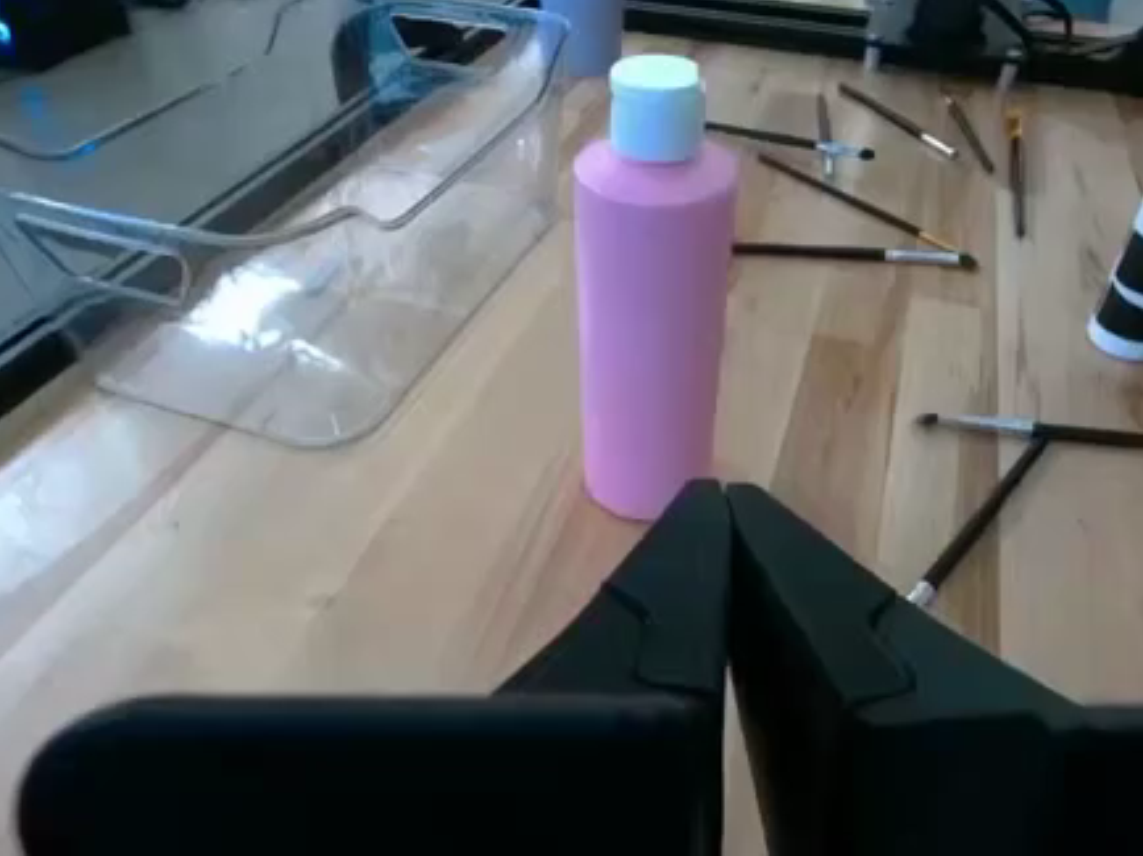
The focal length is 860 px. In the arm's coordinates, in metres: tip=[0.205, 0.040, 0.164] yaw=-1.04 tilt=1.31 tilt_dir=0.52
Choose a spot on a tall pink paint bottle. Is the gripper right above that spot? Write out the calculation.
Tall pink paint bottle: at (654, 304)
Spot straight below the gripper: below the picture
Gap right in the picture: about -0.006 m
Gap up in the picture: about 0.153 m
Picture right, in the arm's axes = (cos(yaw), sin(yaw)) = (cos(-1.04), sin(-1.04)) = (0.506, -0.862)
Picture up, in the arm's axes = (-sin(yaw), cos(yaw)) = (0.862, 0.506)
Move = gap right * picture right + gap up * picture up = -0.006 * (0.506, -0.862) + 0.153 * (0.862, 0.506) = (0.129, 0.083) m
New position = tip + move = (0.205, 0.040) + (0.129, 0.083) = (0.334, 0.123) m
Distance to move = sqrt(0.129^2 + 0.083^2) = 0.153 m
Lined up (within 0.02 m)? 0.153 >= 0.02, so no
